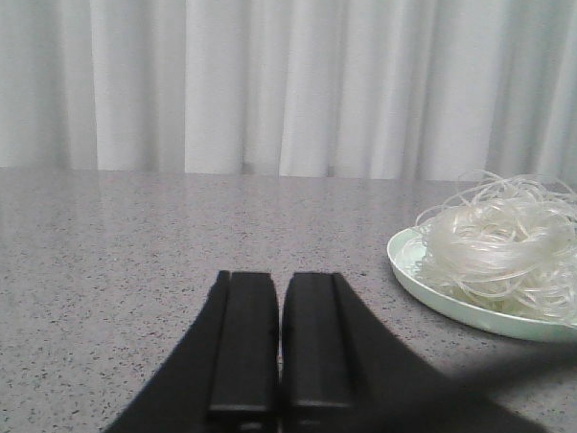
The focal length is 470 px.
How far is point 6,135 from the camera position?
689 mm

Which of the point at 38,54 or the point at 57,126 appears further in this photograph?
the point at 57,126

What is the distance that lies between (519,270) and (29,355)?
311 mm

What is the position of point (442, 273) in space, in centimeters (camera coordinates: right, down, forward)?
(10.7, 3.9, 33.1)

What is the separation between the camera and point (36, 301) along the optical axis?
0.338 m

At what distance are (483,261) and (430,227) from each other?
0.051m

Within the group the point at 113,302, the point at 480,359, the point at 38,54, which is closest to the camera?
the point at 480,359

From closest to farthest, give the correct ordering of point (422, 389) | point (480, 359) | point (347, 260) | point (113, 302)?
point (422, 389)
point (480, 359)
point (113, 302)
point (347, 260)

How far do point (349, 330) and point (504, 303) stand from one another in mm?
264

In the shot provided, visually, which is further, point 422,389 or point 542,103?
point 542,103

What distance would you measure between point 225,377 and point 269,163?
2.212 feet

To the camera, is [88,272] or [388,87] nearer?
[88,272]

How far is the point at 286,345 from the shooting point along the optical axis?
0.091m

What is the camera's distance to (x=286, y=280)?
383 mm

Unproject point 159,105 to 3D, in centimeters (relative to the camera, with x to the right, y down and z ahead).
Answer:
(-19.6, -16.9, 70.9)

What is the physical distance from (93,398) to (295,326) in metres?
0.197

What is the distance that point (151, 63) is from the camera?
2.250ft

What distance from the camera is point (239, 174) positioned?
716 mm

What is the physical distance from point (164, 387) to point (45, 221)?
0.479 metres

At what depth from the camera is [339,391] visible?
0.077 metres

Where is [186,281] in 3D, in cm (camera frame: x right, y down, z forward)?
(-8.1, 5.1, 37.4)

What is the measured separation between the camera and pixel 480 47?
0.681 m

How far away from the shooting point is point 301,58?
0.662m
